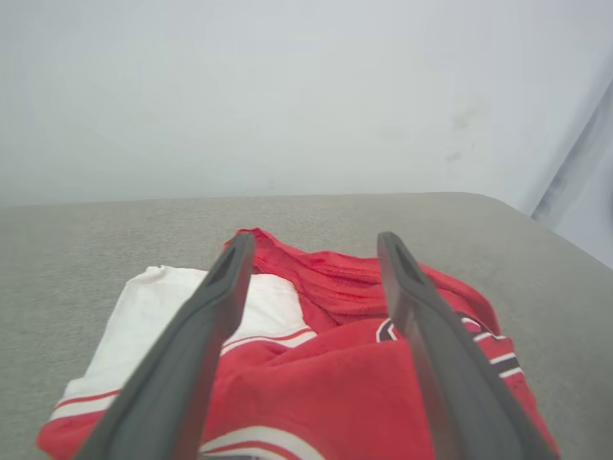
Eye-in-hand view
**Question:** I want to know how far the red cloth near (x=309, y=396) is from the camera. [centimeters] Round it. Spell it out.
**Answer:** Sixteen centimetres.

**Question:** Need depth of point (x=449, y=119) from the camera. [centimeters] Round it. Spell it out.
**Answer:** Sixty-nine centimetres.

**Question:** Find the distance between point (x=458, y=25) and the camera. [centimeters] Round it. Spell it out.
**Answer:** Fifty-eight centimetres.

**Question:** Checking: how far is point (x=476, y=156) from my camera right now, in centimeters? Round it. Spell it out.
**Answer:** Seventy-nine centimetres.

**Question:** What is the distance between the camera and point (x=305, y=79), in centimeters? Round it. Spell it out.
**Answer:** Fifty-four centimetres.

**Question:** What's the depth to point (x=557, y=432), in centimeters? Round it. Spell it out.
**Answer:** Twenty-two centimetres.

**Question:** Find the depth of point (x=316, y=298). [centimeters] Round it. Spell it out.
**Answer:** Twenty-six centimetres.

